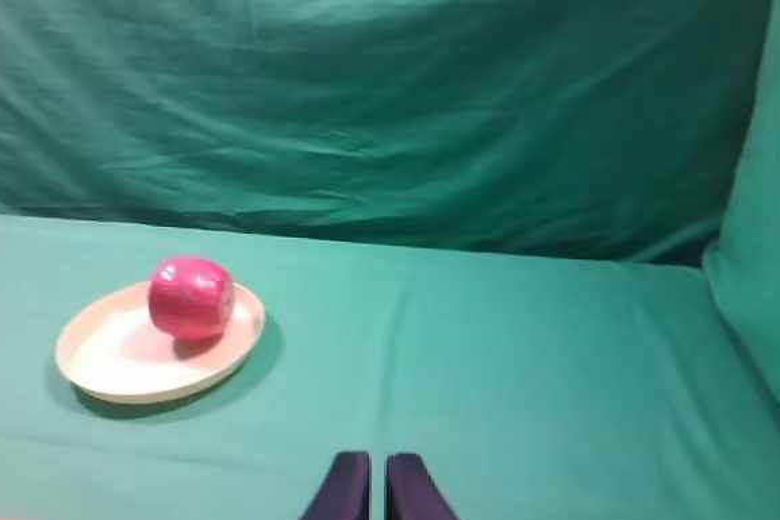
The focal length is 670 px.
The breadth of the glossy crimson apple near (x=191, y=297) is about 71 millimeters.
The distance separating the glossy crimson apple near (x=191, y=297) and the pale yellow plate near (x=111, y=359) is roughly 107 millimeters.
